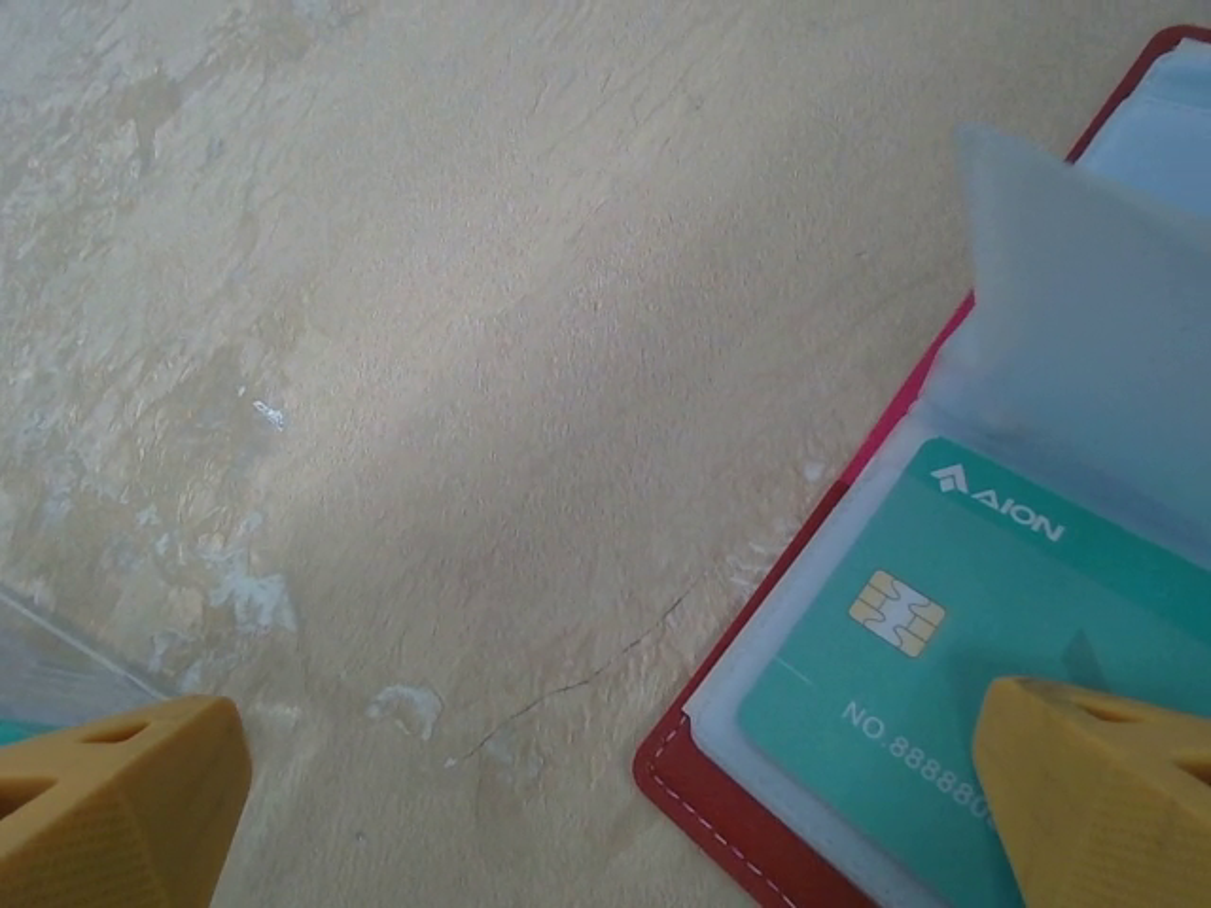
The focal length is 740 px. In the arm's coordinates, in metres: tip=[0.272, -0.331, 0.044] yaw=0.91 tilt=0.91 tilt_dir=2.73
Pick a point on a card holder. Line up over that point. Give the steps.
Card holder: pixel (710, 823)
Going straight down, the gripper lands at: (653, 730)
Gap right in the picture: about 0.009 m
Gap up in the picture: about -0.013 m
Picture right, in the arm's axes = (cos(yaw), sin(yaw)) = (cos(0.91), sin(0.91)) = (0.614, 0.790)
Picture up, in the arm's axes = (-sin(yaw), cos(yaw)) = (-0.790, 0.614)
Move = gap right * picture right + gap up * picture up = 0.009 * (0.614, 0.790) + (-0.013) * (-0.790, 0.614) = (0.016, -0.001) m
Target = tip + move = (0.272, -0.331) + (0.016, -0.001) = (0.288, -0.332) m
Length of the move = sqrt(0.016^2 + (-0.001)^2) = 0.016 m
Lined up before moving (within 0.02 m)? 0.016 < 0.02, so yes
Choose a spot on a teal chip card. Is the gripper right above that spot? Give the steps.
Teal chip card: pixel (984, 627)
Going straight down, the gripper lands at: (653, 730)
Gap right in the picture: about 0.049 m
Gap up in the picture: about 0.012 m
Picture right, in the arm's axes = (cos(yaw), sin(yaw)) = (cos(0.91), sin(0.91)) = (0.614, 0.790)
Picture up, in the arm's axes = (-sin(yaw), cos(yaw)) = (-0.790, 0.614)
Move = gap right * picture right + gap up * picture up = 0.049 * (0.614, 0.790) + 0.012 * (-0.790, 0.614) = (0.021, 0.046) m
Target = tip + move = (0.272, -0.331) + (0.021, 0.046) = (0.293, -0.285) m
Length of the move = sqrt(0.021^2 + 0.046^2) = 0.051 m
Lined up (within 0.02 m)? 0.051 >= 0.02, so no
